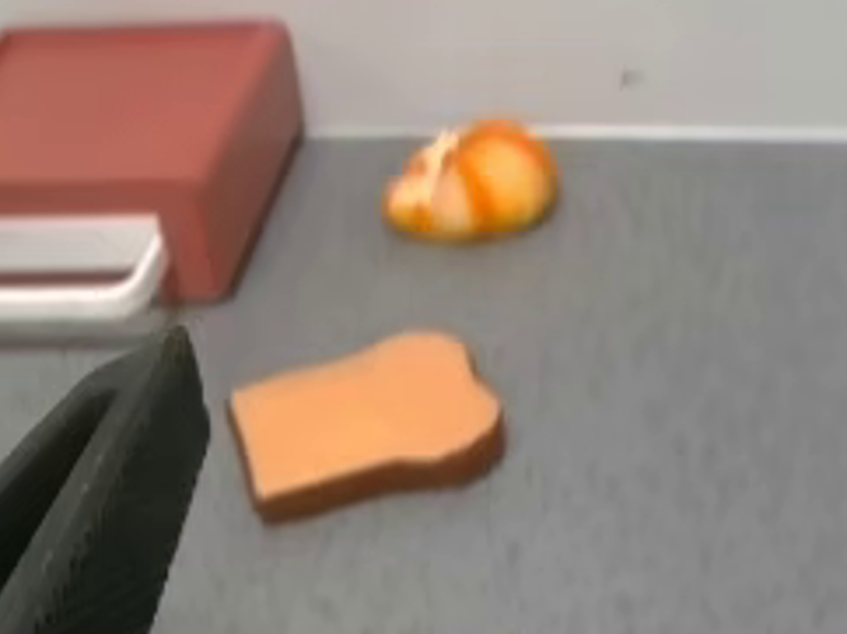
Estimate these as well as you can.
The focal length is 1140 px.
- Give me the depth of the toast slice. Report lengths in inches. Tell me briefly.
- Looking through the camera, the toast slice is about 20.5 inches away.
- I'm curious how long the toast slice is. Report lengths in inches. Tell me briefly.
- Tip to tip, the toast slice measures about 4.6 inches.
